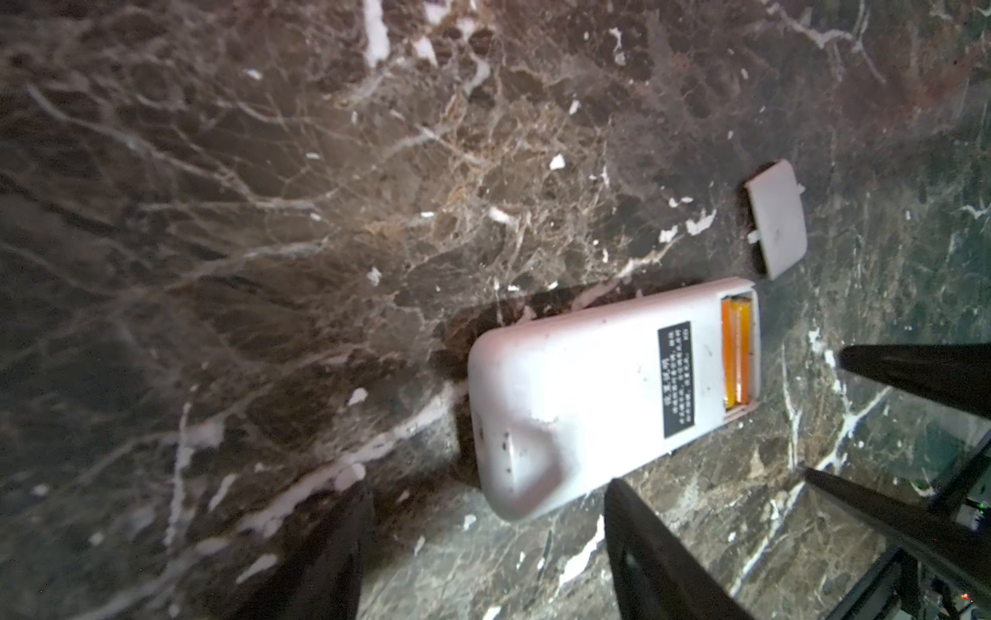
If the batteries were pushed to the left in the image, would it end up nearer the photo's centre? yes
If someone accidentally deleted half the image and the batteries survived, which half went, left or right? left
